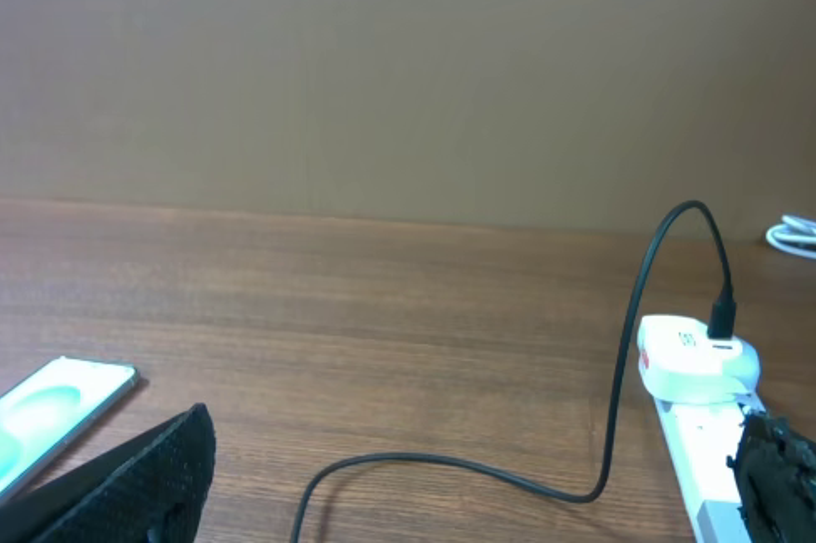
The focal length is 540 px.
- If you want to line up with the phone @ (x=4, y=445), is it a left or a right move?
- Left.
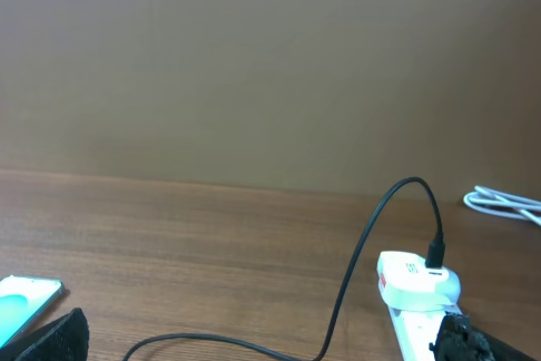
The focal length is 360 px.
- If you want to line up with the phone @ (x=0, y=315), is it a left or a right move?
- Left.
